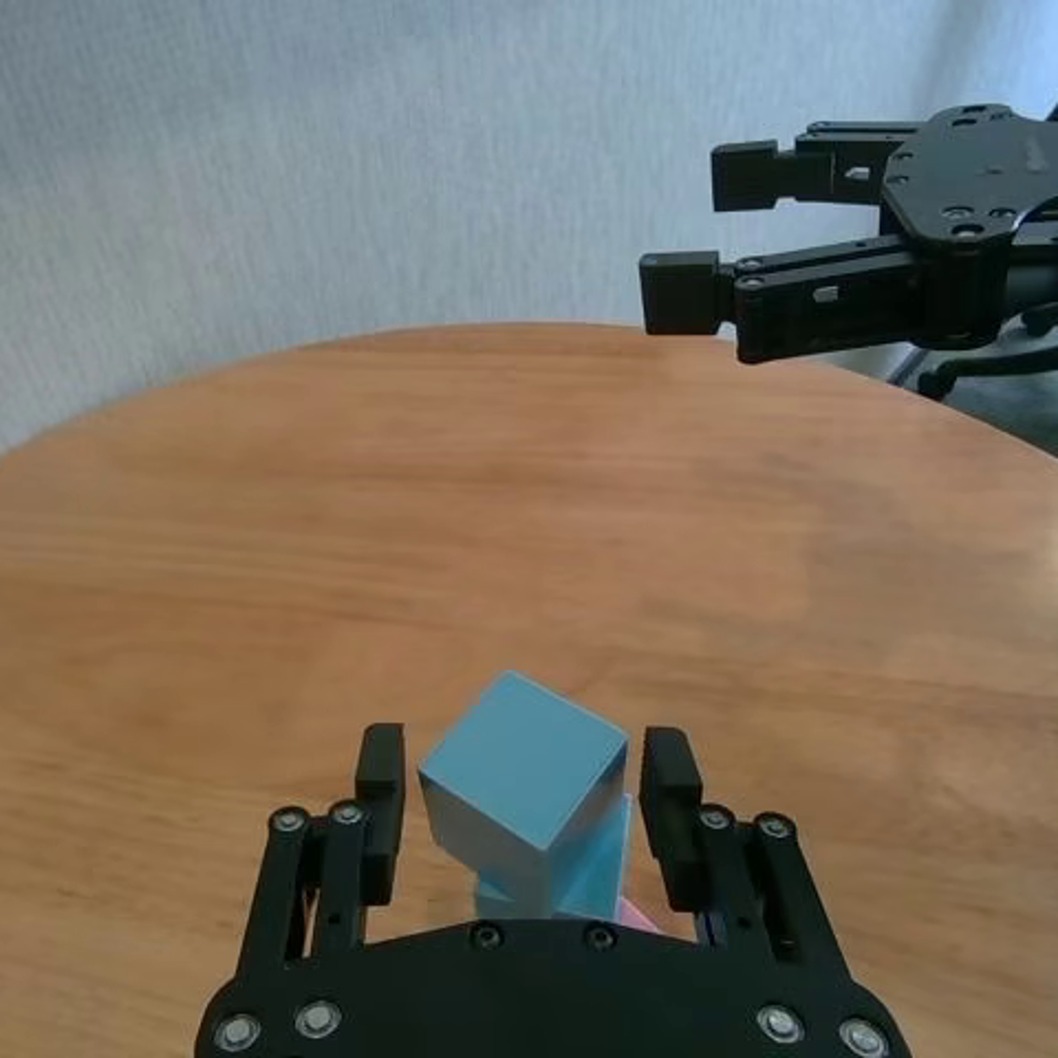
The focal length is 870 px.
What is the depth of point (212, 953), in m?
0.234
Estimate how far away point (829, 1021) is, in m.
0.095
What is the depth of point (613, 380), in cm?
43.2
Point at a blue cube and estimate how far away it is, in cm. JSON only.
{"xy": [521, 781], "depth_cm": 15.9}
